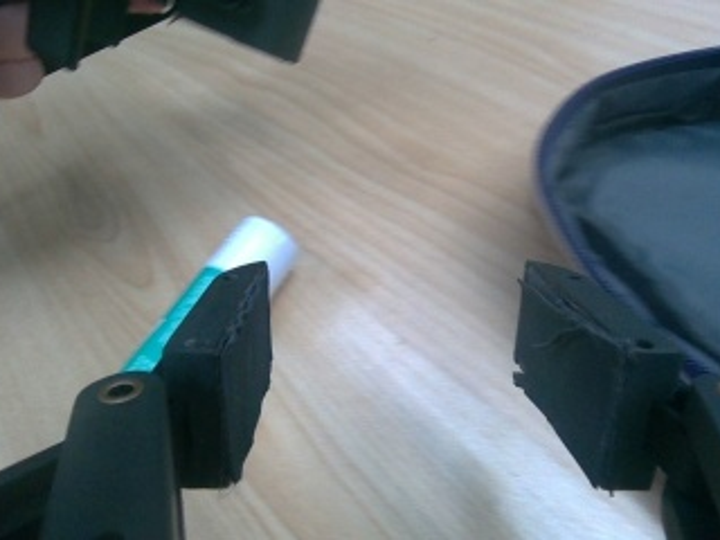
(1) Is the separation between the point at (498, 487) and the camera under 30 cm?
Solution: Yes.
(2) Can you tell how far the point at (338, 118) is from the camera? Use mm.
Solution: About 250 mm.
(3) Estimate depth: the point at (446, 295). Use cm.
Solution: About 17.6 cm.
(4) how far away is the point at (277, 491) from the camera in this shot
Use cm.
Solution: About 14.0 cm.
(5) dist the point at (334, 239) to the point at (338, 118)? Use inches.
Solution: About 3.3 in.
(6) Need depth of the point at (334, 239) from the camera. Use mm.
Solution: About 199 mm.
